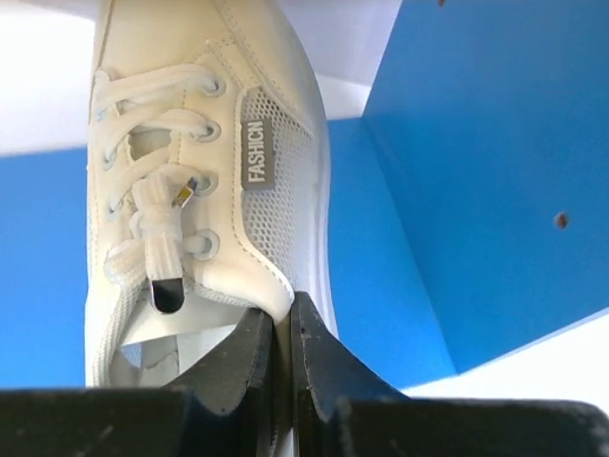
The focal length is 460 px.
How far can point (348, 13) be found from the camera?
1.114ft

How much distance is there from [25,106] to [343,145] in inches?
9.17

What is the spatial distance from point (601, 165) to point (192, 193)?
135mm

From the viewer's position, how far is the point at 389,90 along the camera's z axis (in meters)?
0.30

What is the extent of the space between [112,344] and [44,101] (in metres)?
0.28

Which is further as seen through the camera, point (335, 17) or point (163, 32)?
point (335, 17)

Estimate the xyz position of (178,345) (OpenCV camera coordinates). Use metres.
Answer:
(-0.038, 0.036, 0.138)

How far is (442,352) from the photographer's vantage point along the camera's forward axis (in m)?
0.28

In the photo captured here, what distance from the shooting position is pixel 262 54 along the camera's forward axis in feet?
0.52

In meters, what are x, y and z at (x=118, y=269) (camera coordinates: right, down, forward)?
(-0.052, 0.011, 0.128)

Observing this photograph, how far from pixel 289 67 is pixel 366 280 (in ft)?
0.54

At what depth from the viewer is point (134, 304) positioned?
5.12 inches

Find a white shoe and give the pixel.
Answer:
(203, 158)

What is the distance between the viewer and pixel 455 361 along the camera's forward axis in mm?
270

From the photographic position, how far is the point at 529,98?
185 mm

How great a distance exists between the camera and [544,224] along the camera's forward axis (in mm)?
185

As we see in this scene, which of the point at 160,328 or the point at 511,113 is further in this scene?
the point at 511,113

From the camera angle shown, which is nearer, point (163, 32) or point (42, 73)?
point (163, 32)
